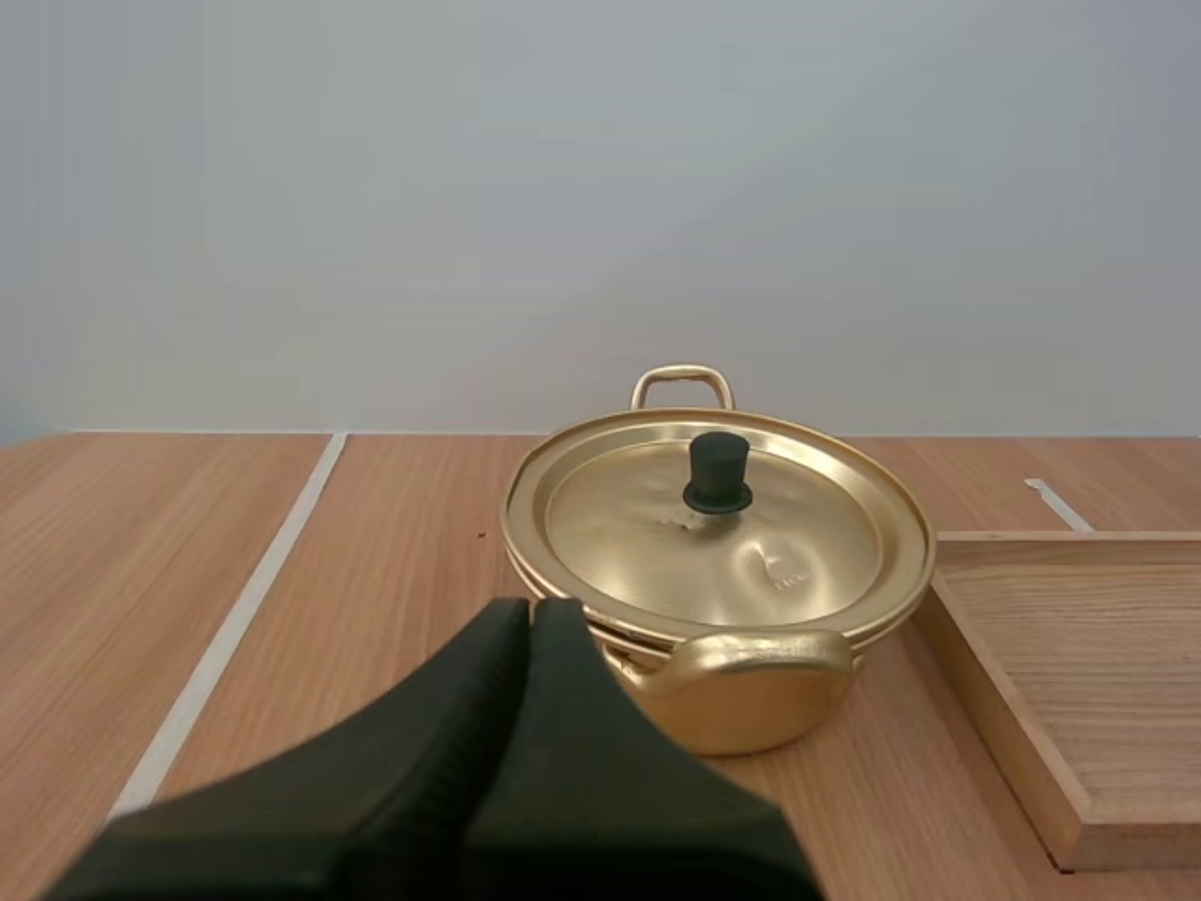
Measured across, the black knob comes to 2.0 cm.
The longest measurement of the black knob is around 3.3 cm.
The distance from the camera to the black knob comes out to 27.7 cm.
